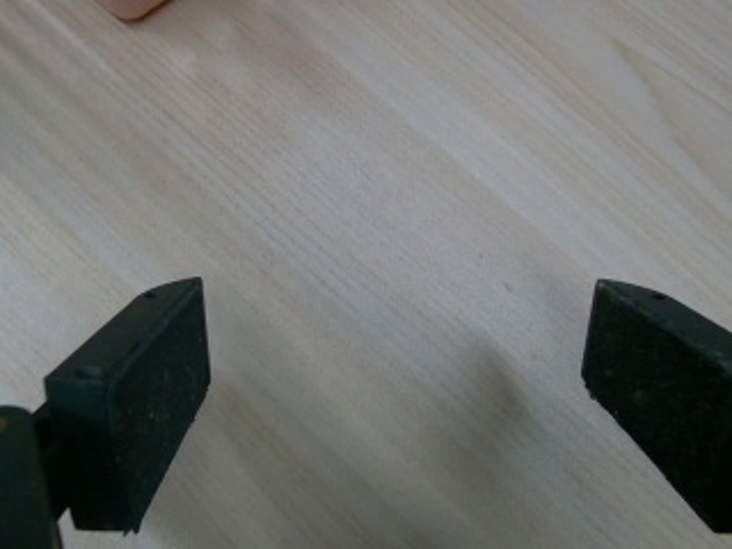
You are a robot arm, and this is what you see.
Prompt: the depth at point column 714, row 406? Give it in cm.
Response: 6.8 centimeters

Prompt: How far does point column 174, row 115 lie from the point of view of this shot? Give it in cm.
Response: 13.2 centimeters

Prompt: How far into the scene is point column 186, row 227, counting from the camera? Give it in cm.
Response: 12.4 centimeters

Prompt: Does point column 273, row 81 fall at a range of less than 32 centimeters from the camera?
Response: yes

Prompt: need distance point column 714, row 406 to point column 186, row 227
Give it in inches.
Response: 4.4 inches

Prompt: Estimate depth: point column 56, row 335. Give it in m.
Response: 0.113 meters

